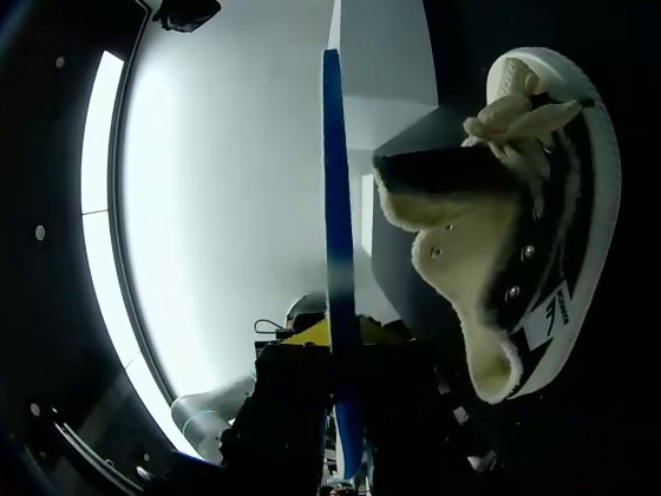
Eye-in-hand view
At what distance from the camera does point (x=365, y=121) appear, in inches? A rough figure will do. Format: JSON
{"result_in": 15}
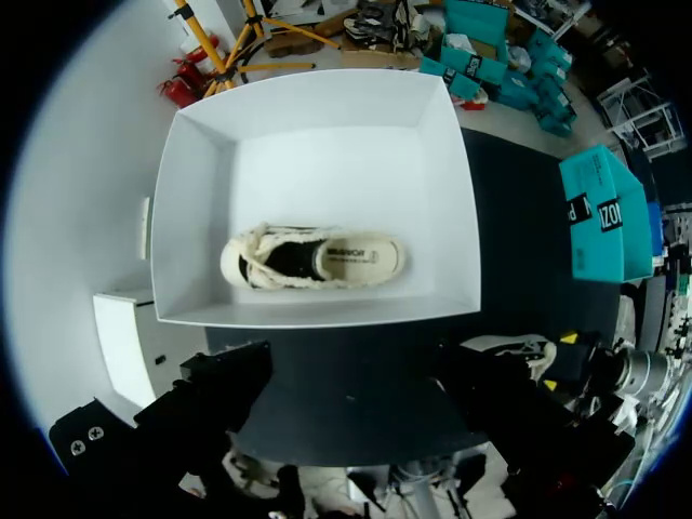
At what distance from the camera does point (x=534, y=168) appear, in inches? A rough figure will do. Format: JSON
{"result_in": 14}
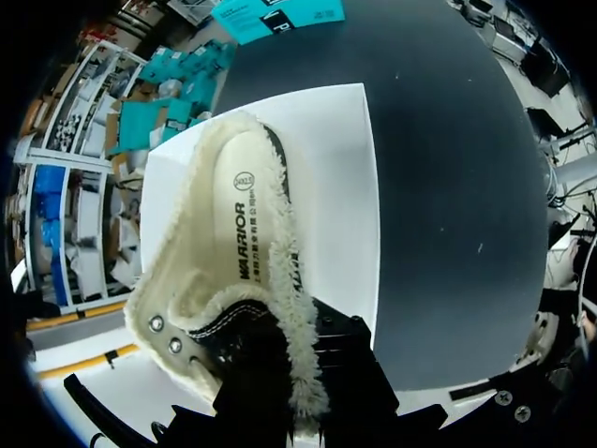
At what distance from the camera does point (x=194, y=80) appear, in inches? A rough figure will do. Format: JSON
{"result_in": 47}
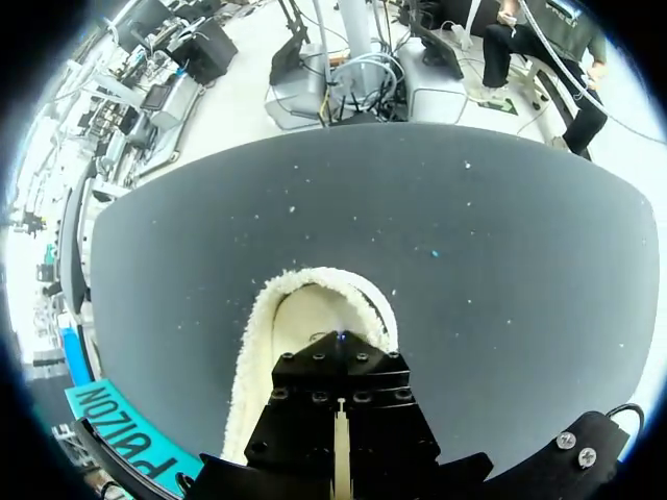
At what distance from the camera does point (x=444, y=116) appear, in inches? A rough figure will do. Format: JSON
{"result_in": 27}
